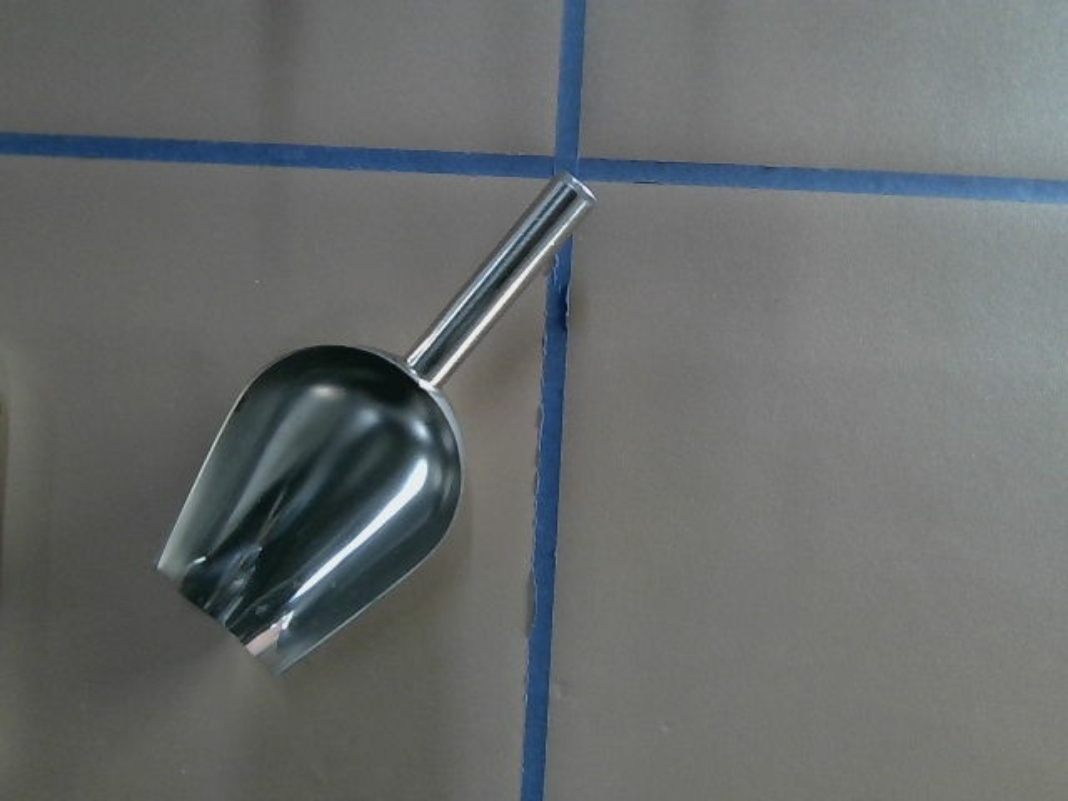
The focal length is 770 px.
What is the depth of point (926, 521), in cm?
34.5
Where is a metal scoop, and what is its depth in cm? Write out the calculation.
Pixel: (317, 499)
Endpoints: (214, 618), (580, 182)
Size in the image = sqrt((580 - 214)**2 + (618 - 182)**2) = 569 px
Real size ~ 23.1 cm
Distance = focal length * real size / size in the image = 770 * 23.1 / 569 = 31.3 cm
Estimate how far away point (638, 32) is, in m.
0.35
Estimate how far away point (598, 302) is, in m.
0.35
